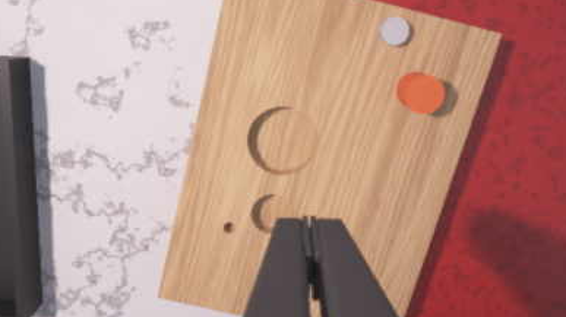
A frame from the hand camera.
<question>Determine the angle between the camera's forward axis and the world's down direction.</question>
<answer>16°</answer>
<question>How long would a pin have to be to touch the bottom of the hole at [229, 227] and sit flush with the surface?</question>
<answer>0.7 cm</answer>
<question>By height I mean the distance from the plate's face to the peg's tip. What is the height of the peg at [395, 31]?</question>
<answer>0.6 cm</answer>
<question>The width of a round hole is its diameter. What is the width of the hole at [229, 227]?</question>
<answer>0.6 cm</answer>
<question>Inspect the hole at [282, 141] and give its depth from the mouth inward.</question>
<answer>0.9 cm</answer>
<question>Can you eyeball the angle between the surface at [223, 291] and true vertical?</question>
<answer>90°</answer>
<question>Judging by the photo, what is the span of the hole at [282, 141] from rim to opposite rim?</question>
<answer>3.6 cm</answer>
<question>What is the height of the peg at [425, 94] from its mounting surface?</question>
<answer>1.7 cm</answer>
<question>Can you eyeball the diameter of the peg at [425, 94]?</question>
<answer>1.8 cm</answer>
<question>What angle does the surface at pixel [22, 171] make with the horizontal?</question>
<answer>89°</answer>
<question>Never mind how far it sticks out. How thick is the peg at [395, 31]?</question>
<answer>1.3 cm</answer>
